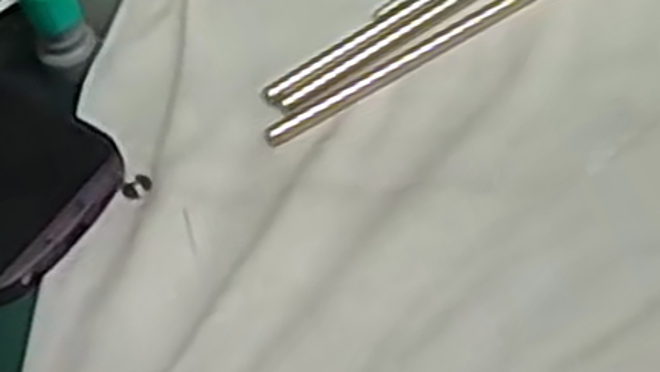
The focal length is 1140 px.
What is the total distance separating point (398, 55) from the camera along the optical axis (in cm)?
45.9

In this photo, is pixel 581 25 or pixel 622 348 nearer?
pixel 622 348

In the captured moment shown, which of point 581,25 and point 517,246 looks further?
point 581,25

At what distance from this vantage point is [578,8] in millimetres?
468

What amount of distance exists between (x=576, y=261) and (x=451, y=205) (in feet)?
0.163

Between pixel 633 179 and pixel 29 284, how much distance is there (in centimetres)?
22.4

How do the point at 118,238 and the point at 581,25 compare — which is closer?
the point at 118,238

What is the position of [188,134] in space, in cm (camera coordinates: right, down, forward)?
(-5.6, -2.0, 44.7)

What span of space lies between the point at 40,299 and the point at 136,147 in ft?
0.234

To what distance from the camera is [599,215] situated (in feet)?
1.353

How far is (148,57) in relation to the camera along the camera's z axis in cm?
46.9

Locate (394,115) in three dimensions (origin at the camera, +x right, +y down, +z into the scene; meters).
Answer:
(0.025, -0.028, 0.444)

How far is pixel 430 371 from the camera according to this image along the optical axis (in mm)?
378

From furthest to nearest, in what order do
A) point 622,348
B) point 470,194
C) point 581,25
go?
point 581,25 > point 470,194 > point 622,348

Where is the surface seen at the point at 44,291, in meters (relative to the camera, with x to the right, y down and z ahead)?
(-0.102, 0.038, 0.410)

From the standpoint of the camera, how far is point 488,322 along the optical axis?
15.29 inches

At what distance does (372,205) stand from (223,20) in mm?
113

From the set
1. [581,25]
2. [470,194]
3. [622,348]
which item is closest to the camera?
[622,348]

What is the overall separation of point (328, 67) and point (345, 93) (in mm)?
16

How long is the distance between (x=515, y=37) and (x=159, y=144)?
15.0 centimetres

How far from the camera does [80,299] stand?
0.406m

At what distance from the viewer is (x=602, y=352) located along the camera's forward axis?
0.381 meters

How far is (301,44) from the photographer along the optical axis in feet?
1.544
